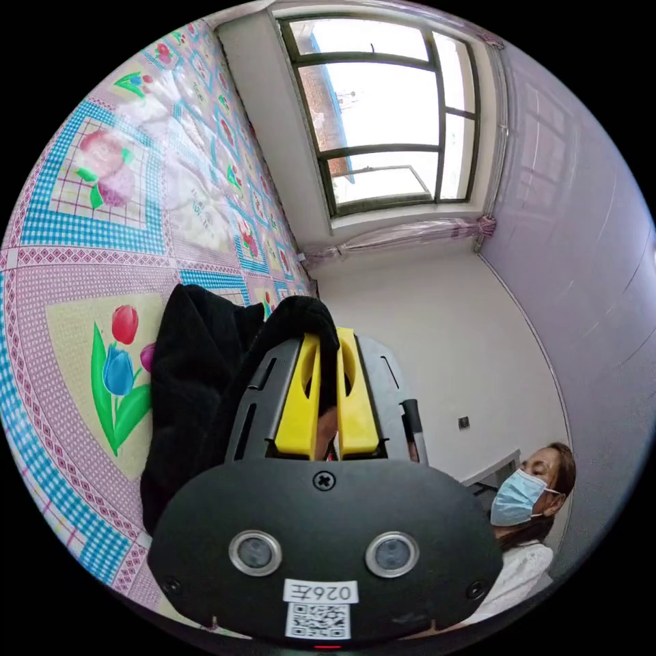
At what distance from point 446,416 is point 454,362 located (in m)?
0.51

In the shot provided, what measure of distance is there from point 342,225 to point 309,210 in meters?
0.35

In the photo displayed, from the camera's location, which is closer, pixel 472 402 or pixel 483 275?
pixel 472 402

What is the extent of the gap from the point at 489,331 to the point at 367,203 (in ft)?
6.16

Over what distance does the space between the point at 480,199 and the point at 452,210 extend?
1.554 feet

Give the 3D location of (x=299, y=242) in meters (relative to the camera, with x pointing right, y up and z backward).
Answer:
(-0.316, 0.888, -1.734)

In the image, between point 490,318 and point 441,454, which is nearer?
point 441,454

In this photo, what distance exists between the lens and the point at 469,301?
6.043ft

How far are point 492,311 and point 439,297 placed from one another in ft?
2.25

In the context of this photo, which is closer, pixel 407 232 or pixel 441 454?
pixel 441 454

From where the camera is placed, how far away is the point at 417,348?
5.580 feet

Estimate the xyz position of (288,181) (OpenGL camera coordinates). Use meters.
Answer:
(-0.349, 1.224, -1.239)

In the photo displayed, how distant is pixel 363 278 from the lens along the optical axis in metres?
2.13

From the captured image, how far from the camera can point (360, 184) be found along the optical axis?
1.62 m

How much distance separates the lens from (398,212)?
1.70 metres

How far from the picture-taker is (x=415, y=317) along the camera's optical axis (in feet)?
6.05

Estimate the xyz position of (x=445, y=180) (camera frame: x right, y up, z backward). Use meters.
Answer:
(1.305, 1.758, -1.540)

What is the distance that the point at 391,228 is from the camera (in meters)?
1.71

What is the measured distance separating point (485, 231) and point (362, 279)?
5.734 ft

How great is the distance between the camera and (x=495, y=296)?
1.82m

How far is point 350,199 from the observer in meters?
1.73
